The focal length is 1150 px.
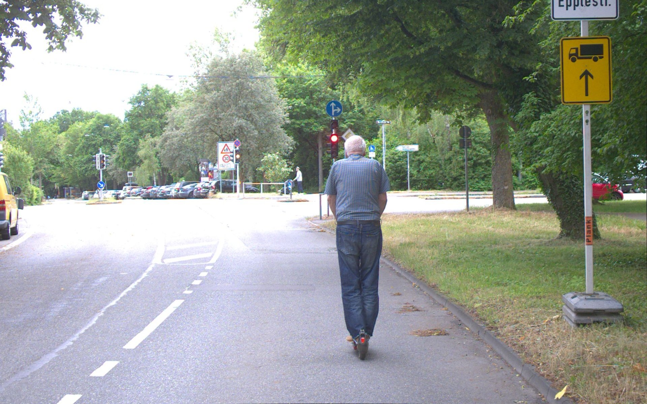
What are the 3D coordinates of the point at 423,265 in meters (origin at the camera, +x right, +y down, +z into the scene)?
(1.62, 1.06, 18.31)

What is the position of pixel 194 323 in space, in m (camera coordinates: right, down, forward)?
(-1.37, 1.35, 12.45)

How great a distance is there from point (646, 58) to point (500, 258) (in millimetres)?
6716

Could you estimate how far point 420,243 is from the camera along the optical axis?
2231 cm

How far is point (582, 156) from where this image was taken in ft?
49.3

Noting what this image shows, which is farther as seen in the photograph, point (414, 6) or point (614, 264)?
point (414, 6)

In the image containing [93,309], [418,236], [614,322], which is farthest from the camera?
[418,236]

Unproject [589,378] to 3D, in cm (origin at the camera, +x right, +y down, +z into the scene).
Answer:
(184, 123, 789)

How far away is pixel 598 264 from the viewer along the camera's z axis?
16.7 metres

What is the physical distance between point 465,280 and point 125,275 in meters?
6.06

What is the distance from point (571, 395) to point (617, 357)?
88 centimetres

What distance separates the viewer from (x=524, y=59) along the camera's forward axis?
18.4 metres

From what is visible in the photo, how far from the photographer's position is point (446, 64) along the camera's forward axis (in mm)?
20512

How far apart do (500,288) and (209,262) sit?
830cm

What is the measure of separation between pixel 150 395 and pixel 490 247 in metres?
12.6

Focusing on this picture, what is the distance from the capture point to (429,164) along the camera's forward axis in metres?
73.1

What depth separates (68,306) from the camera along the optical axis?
553 inches

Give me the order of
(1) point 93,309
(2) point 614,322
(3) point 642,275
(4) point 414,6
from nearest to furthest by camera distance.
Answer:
1. (2) point 614,322
2. (1) point 93,309
3. (3) point 642,275
4. (4) point 414,6

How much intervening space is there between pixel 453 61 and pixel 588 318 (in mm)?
11440

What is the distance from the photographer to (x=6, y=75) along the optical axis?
78.6 feet

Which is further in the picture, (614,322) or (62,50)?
(62,50)

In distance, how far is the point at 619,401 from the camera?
7.07 meters

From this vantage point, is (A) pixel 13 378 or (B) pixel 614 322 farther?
(B) pixel 614 322
